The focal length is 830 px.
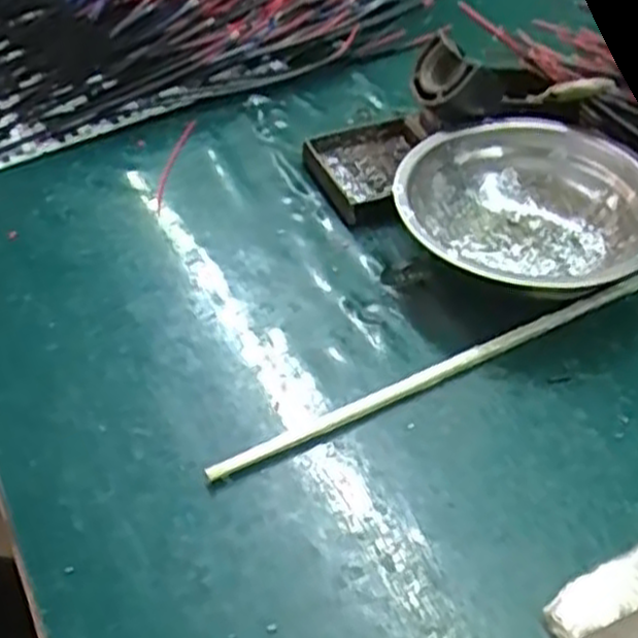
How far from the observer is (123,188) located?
462mm

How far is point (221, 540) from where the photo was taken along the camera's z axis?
1.014 ft

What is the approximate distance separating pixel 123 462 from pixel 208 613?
7.6cm

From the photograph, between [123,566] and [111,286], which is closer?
[123,566]

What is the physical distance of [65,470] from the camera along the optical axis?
1.082 ft

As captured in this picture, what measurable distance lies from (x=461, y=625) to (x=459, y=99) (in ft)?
0.868

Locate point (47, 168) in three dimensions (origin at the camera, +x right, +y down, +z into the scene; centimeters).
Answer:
(-15.7, -8.7, 47.9)

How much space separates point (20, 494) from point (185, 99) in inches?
11.38

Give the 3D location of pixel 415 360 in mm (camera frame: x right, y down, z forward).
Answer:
(44, 19, 374)

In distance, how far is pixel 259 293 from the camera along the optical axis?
40.6 cm

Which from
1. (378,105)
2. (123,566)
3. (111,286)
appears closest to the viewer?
(123,566)

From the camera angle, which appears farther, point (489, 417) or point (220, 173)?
point (220, 173)

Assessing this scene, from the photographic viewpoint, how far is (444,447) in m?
0.342

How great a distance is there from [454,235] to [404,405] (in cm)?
11.9

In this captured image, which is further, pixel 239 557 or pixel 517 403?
pixel 517 403

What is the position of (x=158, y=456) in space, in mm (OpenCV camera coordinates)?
(-67, 57, 340)

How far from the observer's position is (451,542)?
311 millimetres

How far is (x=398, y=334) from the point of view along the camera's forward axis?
0.386 m

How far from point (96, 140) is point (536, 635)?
36.8 centimetres

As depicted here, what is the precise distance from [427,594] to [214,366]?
13.9 centimetres

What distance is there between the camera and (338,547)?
1.011 ft

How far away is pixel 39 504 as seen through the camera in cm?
32.1

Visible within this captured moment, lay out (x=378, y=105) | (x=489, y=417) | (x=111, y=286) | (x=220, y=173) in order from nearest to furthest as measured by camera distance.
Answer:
(x=489, y=417) → (x=111, y=286) → (x=220, y=173) → (x=378, y=105)
